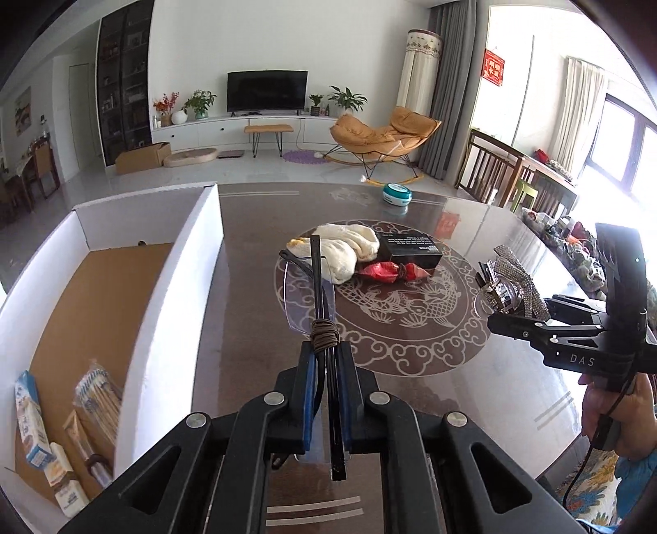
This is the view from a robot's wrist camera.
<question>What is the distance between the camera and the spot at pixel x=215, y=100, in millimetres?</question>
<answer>I'd estimate 2104 millimetres.</answer>
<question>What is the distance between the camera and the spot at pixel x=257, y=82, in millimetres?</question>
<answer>I'd estimate 2033 millimetres.</answer>
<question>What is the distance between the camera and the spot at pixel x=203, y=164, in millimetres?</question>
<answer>I'd estimate 2115 millimetres.</answer>
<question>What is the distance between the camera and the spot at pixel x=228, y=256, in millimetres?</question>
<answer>I'd estimate 382 millimetres.</answer>
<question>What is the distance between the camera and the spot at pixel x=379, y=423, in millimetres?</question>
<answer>I'd estimate 71 millimetres.</answer>
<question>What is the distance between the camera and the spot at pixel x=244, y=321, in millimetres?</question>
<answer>I'd estimate 298 millimetres.</answer>
